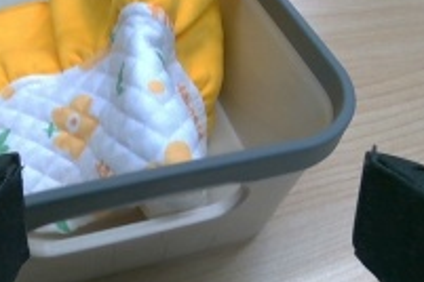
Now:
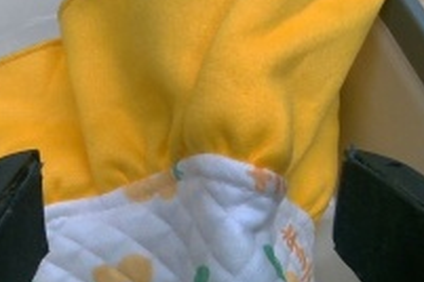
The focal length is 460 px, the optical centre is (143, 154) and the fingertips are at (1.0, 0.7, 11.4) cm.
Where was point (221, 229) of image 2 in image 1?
[132, 39]
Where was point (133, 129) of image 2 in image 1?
[88, 33]
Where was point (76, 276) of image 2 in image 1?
[40, 118]
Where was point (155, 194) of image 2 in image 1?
[98, 62]
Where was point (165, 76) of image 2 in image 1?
out of view
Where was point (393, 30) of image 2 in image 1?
out of view
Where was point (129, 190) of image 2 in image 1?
[82, 66]
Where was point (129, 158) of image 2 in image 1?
[84, 48]
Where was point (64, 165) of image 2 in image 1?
[40, 58]
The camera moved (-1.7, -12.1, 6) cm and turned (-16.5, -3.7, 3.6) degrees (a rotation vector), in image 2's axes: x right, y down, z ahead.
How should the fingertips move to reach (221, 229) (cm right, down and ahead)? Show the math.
Same point in image 1: (132, 39)
Lens distortion: small
With the camera's turn undone = (132, 39) rotated by (16.5, 3.7, -3.6) degrees = (150, -117)
Disparity in y = -117 - 229 = -346 px
Pixels from centre = -117 - 154 = -271 px
Depth = (focal length · move down - pixels from centre · move ahead) / disparity = (460 · (-12.1) - (-271) · 6) / (-346) = (-5566 - (-1626)) / (-346) = -3940 / (-346) = 11.4 cm
Right of the camera = (x - centre x) · depth / focal length = (221 - 143) · 11.4 / 460 = 1.9 cm
Down from the camera = (y - centre y) · depth / focal length = (229 - 154) · 11.4 / 460 = 1.9 cm
Offset = (right, down, depth) - fingertips = (1.9, 1.9, 11.4) - (1.0, 0.7, 11.4) = (0.9, 1.2, 0.0) cm
Would the fingertips close on that exact spot? maybe
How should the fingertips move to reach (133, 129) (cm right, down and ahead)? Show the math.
Same point in image 1: (88, 33)
Lens distortion: small
With the camera's turn undone = (88, 33) rotated by (16.5, 3.7, -3.6) degrees = (100, -120)
Disparity in y = -120 - 129 = -249 px
Pixels from centre = -120 - 154 = -274 px
Depth = (focal length · move down - pixels from centre · move ahead) / disparity = (460 · (-12.1) - (-274) · 6) / (-249) = (-5566 - (-1644)) / (-249) = -3922 / (-249) = 15.8 cm
Right of the camera = (x - centre x) · depth / focal length = (133 - 143) · 15.8 / 460 = -0.3 cm
Down from the camera = (y - centre y) · depth / focal length = (129 - 154) · 15.8 / 460 = -0.9 cm
Offset = (right, down, depth) - fingertips = (-0.3, -0.9, 15.8) - (1.0, 0.7, 11.4) = (-1.3, -1.6, 4.4) cm
Would the fingertips close on that exact spot? no
